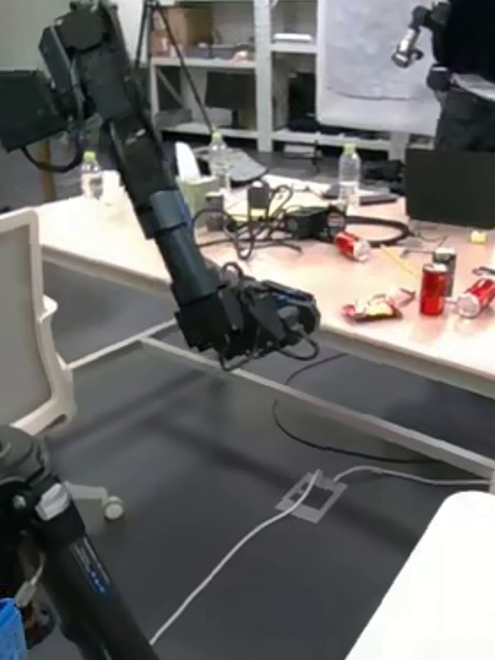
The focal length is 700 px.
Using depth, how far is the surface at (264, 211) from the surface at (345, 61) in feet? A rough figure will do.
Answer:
14 feet
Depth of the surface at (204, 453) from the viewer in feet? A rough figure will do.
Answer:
8 feet
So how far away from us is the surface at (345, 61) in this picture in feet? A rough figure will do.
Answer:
19 feet
